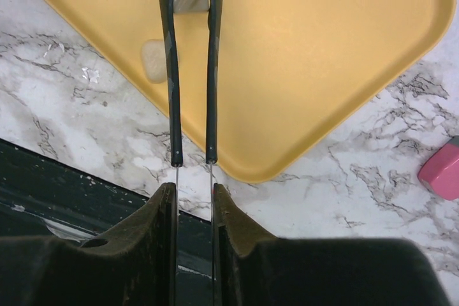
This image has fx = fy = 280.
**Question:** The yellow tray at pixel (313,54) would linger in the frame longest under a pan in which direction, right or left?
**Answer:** right

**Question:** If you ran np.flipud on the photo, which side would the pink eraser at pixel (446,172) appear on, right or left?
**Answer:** right

